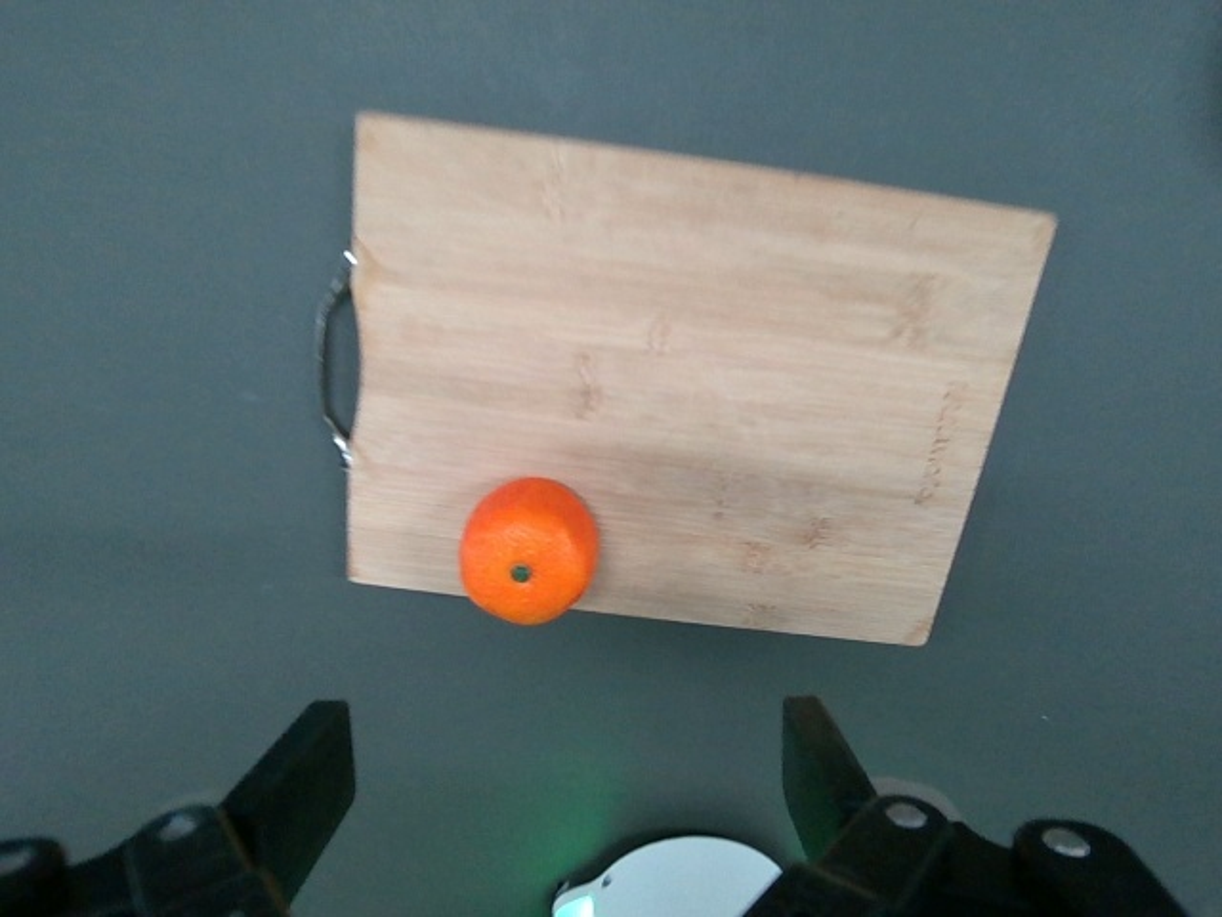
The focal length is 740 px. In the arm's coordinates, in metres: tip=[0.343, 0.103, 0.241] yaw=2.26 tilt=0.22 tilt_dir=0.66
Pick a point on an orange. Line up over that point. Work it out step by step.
Orange: at (529, 549)
Spot straight below the gripper: (598, 451)
Gap right in the image ≈ -0.032 m
Gap up in the image ≈ -0.032 m
Image right, in the arm's axes = (cos(yaw), sin(yaw)) = (cos(2.26), sin(2.26)) = (-0.636, 0.772)
Image up, in the arm's axes = (-sin(yaw), cos(yaw)) = (-0.772, -0.636)
Move = gap right · image right + gap up · image up = -0.032 · (-0.636, 0.772) + (-0.032) · (-0.772, -0.636) = (0.045, -0.004) m
New position = tip + move = (0.343, 0.103) + (0.045, -0.004) = (0.388, 0.099) m
Distance to move = √(0.045² + (-0.004)²) = 0.045 m
Lined up to begin with (within 0.02 m)? 0.045 ≥ 0.02, so no
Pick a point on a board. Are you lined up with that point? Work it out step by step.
Board: at (688, 363)
Spot straight below the gripper: (598, 451)
Gap right in the image ≈ 0.047 m
Gap up in the image ≈ 0.046 m
Image right, in the arm's axes = (cos(yaw), sin(yaw)) = (cos(2.26), sin(2.26)) = (-0.636, 0.772)
Image up, in the arm's axes = (-sin(yaw), cos(yaw)) = (-0.772, -0.636)
Move = gap right · image right + gap up · image up = 0.047 · (-0.636, 0.772) + 0.046 · (-0.772, -0.636) = (-0.065, 0.007) m
New position = tip + move = (0.343, 0.103) + (-0.065, 0.007) = (0.278, 0.110) m
Distance to move = √((-0.065)² + 0.007²) = 0.065 m
Lined up (within 0.02 m)? 0.065 ≥ 0.02, so no
